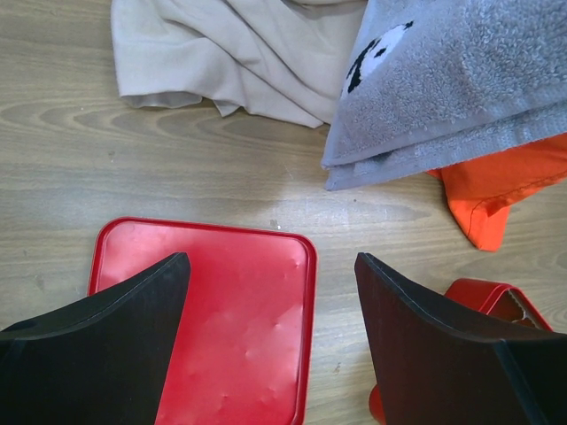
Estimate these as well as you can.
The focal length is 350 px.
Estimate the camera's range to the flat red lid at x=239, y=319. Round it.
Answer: 31 centimetres.
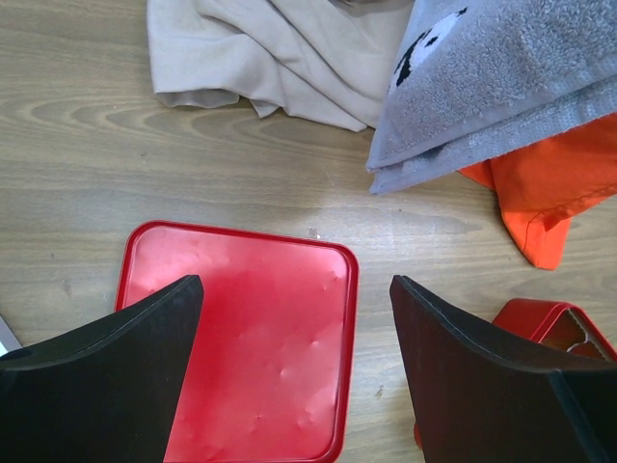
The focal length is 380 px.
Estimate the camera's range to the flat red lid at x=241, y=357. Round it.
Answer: 30 centimetres.
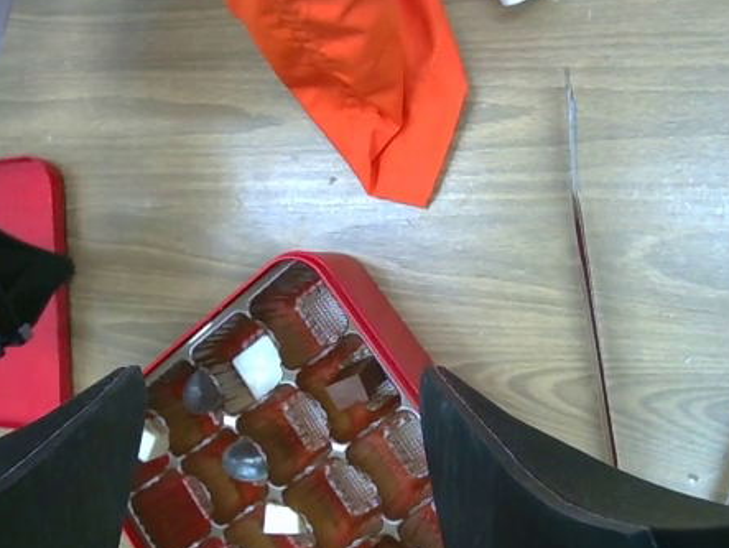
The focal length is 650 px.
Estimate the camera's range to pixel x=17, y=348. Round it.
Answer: 43 centimetres.
